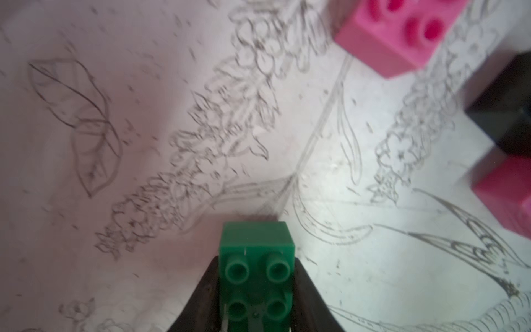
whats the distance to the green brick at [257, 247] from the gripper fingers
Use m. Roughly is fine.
Roughly 0.03 m
